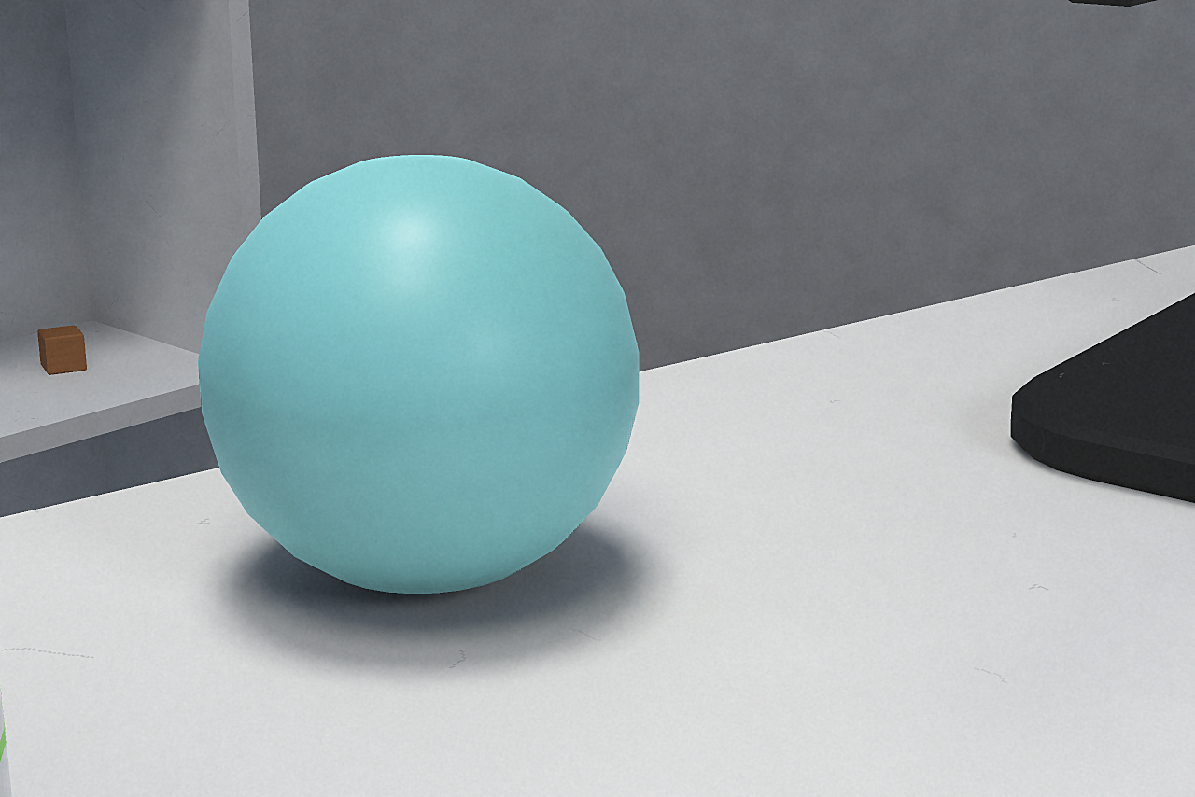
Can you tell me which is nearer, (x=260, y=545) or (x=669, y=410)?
(x=260, y=545)

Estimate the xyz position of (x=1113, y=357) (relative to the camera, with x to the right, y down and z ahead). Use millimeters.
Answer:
(107, -8, 410)

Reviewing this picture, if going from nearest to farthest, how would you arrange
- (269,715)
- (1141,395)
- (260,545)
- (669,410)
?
1. (269,715)
2. (260,545)
3. (1141,395)
4. (669,410)

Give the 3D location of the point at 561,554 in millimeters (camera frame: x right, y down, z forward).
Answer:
(-6, 27, 335)

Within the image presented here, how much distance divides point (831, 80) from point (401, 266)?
248.1 cm

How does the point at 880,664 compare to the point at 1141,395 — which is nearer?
the point at 880,664

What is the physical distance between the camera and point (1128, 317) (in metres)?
0.477

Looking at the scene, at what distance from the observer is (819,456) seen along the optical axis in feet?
1.254

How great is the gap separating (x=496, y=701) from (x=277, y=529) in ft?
0.148

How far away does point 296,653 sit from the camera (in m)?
0.298

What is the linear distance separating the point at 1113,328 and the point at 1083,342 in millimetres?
15

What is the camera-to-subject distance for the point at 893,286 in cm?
279.7

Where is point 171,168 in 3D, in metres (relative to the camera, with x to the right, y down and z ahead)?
(-0.231, -0.125, 1.069)

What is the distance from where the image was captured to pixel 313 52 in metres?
2.670

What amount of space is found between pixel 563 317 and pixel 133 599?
0.087m

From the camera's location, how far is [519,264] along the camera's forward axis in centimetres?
29.0

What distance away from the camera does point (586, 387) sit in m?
0.293

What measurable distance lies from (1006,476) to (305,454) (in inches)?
5.77

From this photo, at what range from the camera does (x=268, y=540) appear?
0.342 metres

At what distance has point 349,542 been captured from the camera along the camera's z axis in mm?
293

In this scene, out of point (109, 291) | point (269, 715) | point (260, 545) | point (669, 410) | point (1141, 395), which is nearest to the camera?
point (269, 715)
